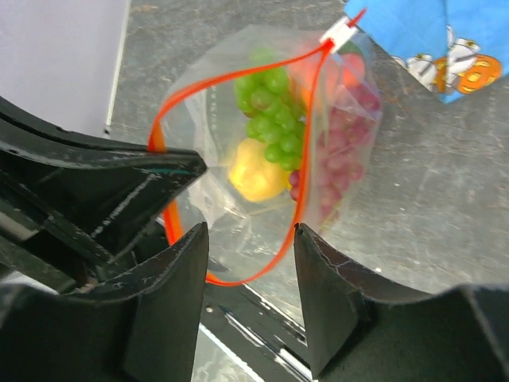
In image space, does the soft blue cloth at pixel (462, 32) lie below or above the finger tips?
above
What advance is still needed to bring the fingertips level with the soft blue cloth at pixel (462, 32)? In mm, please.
202 millimeters
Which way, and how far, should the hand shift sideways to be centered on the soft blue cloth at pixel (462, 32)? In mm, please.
188 millimeters right
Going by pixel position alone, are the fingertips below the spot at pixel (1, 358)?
no
